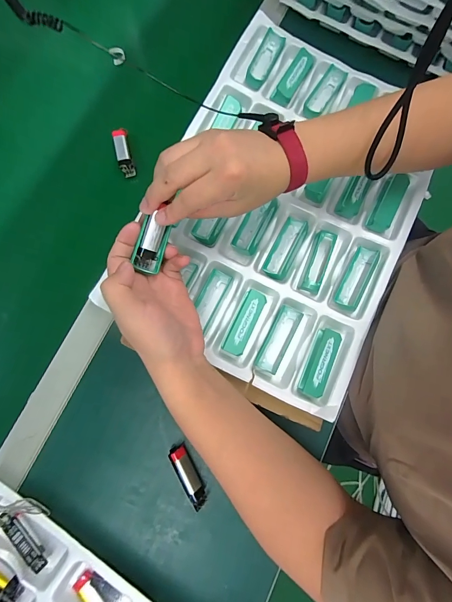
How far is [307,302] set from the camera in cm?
38.8

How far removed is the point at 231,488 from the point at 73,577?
0.22m

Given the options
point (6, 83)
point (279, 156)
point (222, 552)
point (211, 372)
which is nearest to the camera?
point (279, 156)

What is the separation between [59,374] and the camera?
39.4 centimetres

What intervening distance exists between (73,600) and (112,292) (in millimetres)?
336

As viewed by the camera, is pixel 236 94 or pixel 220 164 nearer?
pixel 220 164

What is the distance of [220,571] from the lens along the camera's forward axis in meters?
0.38

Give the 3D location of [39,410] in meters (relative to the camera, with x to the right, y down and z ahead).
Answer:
(-0.211, 0.123, 0.388)

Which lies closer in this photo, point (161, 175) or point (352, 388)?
point (161, 175)

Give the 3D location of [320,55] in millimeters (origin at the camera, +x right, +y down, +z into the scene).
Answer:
(136, -352, 438)

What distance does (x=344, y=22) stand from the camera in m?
0.46

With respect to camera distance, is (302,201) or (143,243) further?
(302,201)

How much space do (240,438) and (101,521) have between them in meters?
0.20

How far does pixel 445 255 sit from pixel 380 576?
10.93 inches

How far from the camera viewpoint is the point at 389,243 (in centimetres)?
38.9

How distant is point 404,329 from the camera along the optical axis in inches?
12.86

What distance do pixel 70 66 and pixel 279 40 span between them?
30.9cm

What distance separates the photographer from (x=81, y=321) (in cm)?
39.7

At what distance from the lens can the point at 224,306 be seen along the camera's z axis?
1.306 feet

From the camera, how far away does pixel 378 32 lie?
0.45 m

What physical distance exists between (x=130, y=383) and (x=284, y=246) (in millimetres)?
257

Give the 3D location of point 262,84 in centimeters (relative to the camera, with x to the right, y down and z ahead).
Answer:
(5.1, -30.0, 43.0)

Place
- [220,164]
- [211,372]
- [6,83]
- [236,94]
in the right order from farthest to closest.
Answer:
[6,83], [236,94], [211,372], [220,164]
